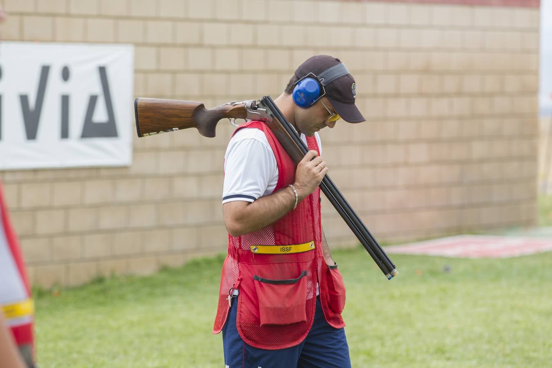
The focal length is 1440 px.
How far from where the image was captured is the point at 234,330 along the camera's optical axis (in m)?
5.85

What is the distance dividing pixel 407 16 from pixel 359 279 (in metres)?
4.73

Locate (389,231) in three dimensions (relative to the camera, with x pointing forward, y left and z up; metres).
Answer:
(19.69, -1.55, -0.65)

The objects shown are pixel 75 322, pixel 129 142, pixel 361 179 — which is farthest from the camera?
pixel 361 179

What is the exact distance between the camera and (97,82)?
15.4 m

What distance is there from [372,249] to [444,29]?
14.2 meters

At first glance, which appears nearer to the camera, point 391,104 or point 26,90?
point 26,90

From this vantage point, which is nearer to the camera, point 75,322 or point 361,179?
point 75,322

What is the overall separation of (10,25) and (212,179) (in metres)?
3.53

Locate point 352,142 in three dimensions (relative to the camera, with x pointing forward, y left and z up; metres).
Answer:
(18.78, -1.00, 0.54)

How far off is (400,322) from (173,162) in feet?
15.4

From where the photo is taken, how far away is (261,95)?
17266mm

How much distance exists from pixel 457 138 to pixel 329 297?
1454 centimetres

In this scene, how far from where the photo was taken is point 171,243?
1675cm

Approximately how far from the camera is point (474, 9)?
20.5m

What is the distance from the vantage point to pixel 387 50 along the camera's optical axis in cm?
1917

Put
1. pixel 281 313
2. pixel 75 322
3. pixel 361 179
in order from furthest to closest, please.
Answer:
pixel 361 179
pixel 75 322
pixel 281 313

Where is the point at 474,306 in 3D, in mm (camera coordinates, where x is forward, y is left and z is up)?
(13586, -1876, -1158)

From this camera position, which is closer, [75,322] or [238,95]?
[75,322]

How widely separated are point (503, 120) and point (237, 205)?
1621cm

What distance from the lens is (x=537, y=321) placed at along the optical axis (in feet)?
41.0

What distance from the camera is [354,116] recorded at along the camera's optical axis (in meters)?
5.99

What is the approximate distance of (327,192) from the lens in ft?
20.0
